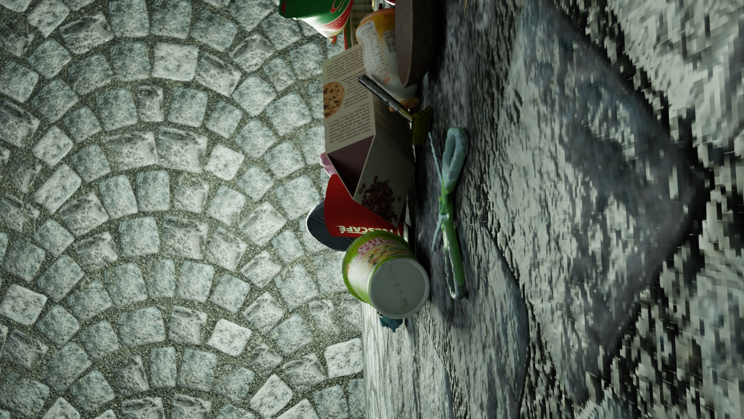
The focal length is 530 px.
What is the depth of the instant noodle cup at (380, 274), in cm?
63.8
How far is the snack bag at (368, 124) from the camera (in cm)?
65.2
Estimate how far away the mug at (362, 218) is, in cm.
73.8
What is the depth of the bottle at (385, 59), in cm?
60.1
